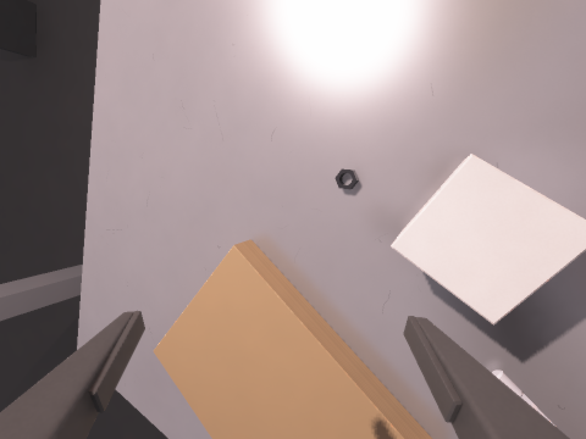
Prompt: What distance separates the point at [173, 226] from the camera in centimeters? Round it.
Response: 29

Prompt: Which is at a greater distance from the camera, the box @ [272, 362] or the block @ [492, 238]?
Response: box

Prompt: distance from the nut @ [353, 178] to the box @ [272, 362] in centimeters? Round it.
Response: 15

